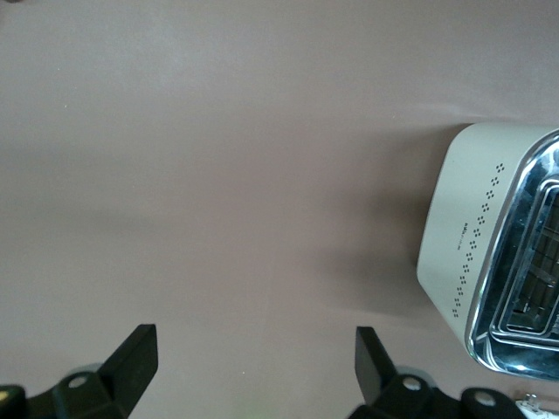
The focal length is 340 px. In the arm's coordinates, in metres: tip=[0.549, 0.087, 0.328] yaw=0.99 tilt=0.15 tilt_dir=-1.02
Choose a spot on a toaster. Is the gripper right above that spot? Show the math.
Toaster: at (489, 262)
Spot straight below the gripper: (286, 195)
Offset right in the image ≈ 0.197 m
Offset up in the image ≈ -0.029 m
Image right, in the arm's axes = (cos(yaw), sin(yaw)) = (cos(0.99), sin(0.99)) = (0.549, 0.836)
Image up, in the arm's axes = (-sin(yaw), cos(yaw)) = (-0.836, 0.549)
Move = offset right · image right + offset up · image up = 0.197 · (0.549, 0.836) + (-0.029) · (-0.836, 0.549) = (0.132, 0.149) m
Target = tip + move = (0.549, 0.087) + (0.132, 0.149) = (0.681, 0.236) m
Length of the move = √(0.132² + 0.149²) = 0.199 m
Lined up (within 0.02 m)? 0.199 ≥ 0.02, so no
